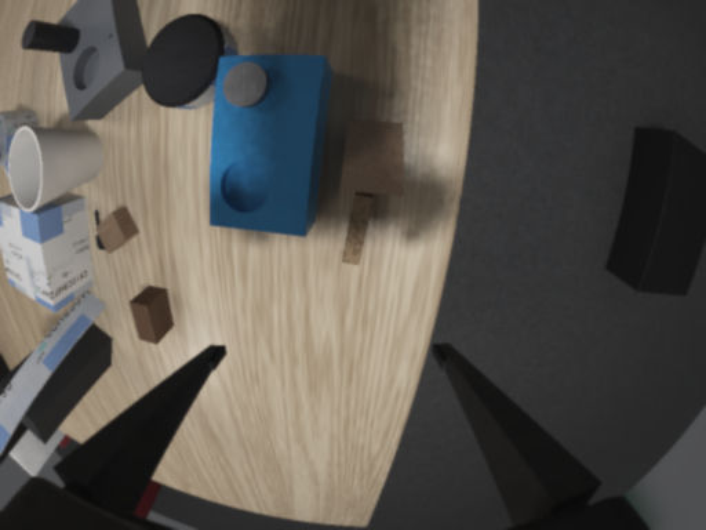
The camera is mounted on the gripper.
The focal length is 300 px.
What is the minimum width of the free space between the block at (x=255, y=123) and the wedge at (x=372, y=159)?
18 mm.
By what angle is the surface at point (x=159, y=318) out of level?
90°.
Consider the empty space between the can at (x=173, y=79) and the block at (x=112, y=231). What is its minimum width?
123 mm.
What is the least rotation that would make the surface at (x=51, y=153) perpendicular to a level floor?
8°.
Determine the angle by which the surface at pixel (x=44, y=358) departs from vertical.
16°.
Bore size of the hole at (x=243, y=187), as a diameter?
39 mm.
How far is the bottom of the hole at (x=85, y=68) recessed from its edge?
15 mm.
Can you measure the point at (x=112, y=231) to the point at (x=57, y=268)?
95 mm.
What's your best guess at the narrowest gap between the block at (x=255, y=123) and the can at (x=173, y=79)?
5 mm.
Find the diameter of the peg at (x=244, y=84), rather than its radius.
32 mm.
